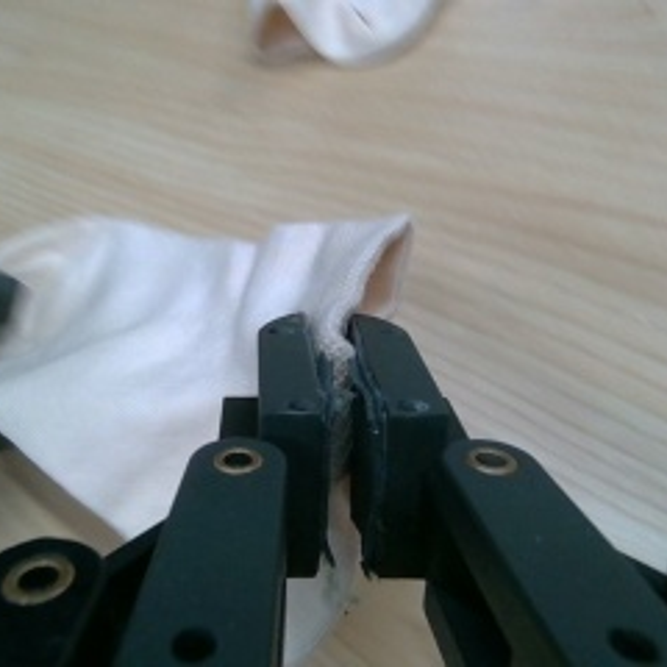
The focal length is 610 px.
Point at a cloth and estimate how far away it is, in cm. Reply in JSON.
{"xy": [357, 31], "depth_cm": 24.2}
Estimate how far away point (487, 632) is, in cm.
6.3
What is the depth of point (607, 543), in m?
0.057
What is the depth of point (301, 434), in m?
0.077
